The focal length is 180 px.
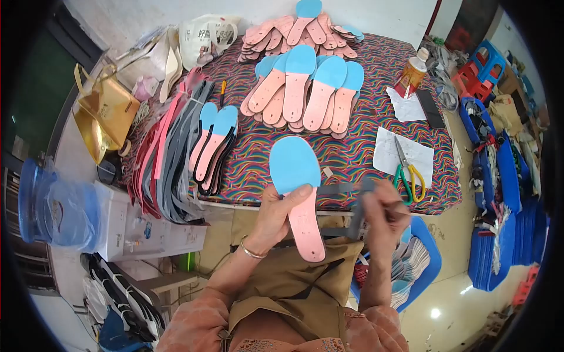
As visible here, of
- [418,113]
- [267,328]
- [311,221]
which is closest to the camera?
[267,328]

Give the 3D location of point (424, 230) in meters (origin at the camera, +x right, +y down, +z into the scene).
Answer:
(0.881, 0.351, 0.802)

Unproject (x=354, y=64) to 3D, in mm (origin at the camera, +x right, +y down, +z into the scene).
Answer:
(207, -303, 403)

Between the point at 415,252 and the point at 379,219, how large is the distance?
3.311ft

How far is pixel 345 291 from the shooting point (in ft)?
1.351

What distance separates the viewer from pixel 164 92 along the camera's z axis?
1.916 ft

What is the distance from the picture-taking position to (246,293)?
13.48 inches

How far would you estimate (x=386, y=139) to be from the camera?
43.5cm

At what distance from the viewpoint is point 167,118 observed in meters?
0.504

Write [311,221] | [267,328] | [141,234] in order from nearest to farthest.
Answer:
1. [267,328]
2. [311,221]
3. [141,234]

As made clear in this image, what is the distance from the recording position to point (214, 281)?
31.7cm

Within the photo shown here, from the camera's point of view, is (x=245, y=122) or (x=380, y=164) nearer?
(x=380, y=164)

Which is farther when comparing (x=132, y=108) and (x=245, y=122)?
(x=132, y=108)

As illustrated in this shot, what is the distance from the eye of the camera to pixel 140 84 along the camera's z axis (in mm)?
584

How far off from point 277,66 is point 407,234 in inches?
45.78

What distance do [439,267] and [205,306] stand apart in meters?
1.350

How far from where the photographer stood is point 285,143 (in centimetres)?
25.6

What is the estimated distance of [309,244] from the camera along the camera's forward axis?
0.292 meters

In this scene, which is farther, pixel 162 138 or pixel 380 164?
pixel 162 138

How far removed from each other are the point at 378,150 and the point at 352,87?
0.609ft

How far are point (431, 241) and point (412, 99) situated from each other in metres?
0.890

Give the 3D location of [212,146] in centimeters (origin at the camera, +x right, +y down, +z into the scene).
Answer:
(-18.0, -7.2, 45.3)

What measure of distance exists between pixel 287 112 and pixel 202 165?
25.3 cm
